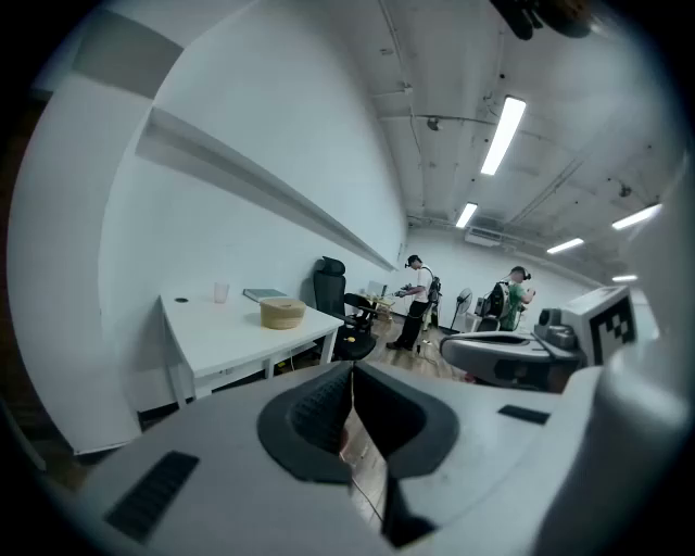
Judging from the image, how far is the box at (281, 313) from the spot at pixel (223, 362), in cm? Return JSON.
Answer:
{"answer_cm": 31.8}
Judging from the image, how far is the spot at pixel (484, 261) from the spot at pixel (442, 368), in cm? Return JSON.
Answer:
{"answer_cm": 389.8}
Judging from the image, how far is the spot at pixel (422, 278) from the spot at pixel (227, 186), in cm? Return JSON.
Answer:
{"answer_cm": 281.1}
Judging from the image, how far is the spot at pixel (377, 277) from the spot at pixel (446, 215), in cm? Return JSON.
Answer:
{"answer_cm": 285.1}
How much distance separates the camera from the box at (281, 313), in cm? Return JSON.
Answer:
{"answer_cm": 64.9}
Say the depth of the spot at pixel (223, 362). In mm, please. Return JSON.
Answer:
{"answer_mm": 345}
